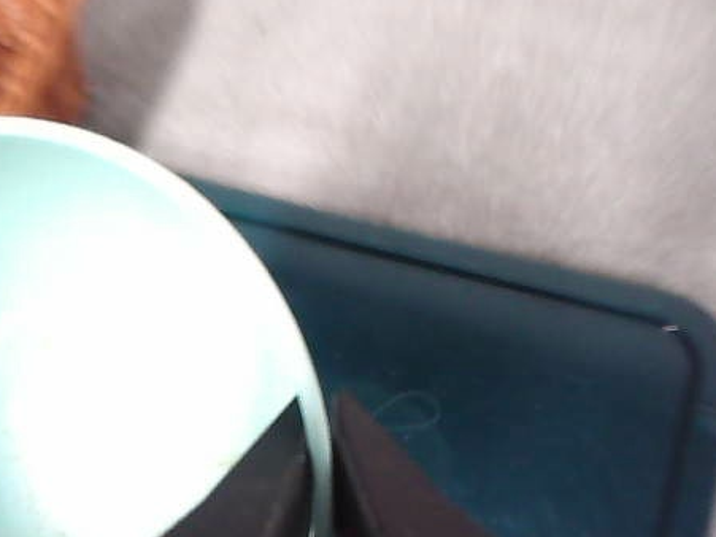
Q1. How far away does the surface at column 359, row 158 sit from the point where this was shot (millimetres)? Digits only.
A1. 290

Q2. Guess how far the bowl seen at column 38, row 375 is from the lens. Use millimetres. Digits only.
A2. 151

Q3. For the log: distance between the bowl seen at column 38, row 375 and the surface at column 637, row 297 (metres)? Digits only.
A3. 0.191

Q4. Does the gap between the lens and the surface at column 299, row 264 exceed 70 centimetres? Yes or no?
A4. no

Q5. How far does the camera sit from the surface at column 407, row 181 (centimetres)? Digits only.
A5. 28.3

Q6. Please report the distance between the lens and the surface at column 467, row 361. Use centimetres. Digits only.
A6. 25.8

